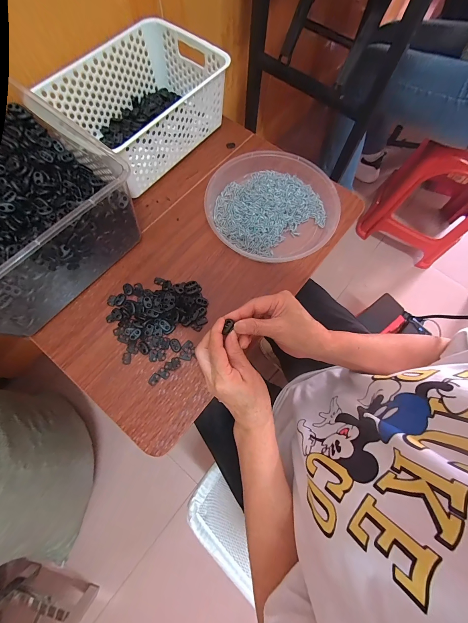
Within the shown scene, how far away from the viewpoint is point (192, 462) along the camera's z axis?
820 mm

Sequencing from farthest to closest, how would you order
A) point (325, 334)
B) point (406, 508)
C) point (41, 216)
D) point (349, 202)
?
1. point (349, 202)
2. point (41, 216)
3. point (325, 334)
4. point (406, 508)

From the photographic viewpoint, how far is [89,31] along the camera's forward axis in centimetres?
49.1

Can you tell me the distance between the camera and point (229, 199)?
0.492 metres

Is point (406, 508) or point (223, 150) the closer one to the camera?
point (406, 508)

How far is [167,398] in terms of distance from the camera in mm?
383

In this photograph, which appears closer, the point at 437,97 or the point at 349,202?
the point at 349,202

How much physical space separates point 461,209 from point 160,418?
4.438 ft

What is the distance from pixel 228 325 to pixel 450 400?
22.5 cm

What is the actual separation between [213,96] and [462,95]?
616 millimetres

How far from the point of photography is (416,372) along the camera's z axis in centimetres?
26.1

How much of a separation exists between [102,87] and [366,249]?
106.5 cm

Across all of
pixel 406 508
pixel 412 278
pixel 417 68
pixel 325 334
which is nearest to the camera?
pixel 406 508

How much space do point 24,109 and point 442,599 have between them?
69.3 cm

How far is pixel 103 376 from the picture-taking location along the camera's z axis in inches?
15.40

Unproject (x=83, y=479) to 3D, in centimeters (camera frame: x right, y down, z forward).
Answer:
(-43.0, 48.0, 73.4)

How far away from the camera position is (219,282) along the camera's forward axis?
0.444m

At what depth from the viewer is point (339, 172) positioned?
0.972m

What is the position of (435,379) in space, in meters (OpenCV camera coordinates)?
(0.187, 0.063, 0.238)

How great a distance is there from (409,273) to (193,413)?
3.654 feet

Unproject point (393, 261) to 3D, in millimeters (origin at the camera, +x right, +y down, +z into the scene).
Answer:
(686, -213, 1104)

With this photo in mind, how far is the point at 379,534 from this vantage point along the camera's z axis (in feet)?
0.572

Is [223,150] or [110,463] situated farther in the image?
[110,463]
